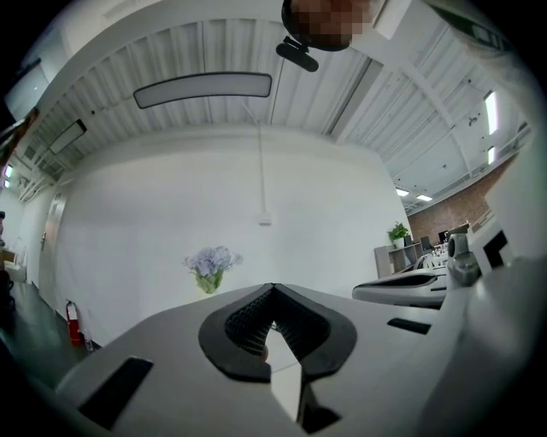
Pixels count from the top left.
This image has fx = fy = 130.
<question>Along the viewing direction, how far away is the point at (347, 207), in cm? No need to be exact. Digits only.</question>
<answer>120</answer>
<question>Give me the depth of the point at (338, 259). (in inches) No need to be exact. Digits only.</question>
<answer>39</answer>
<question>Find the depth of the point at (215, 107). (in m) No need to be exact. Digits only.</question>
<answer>1.13</answer>
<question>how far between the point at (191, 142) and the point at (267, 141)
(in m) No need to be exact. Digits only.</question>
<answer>0.86</answer>
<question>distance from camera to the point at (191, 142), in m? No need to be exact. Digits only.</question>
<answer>1.15</answer>
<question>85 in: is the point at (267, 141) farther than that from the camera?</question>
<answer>No</answer>
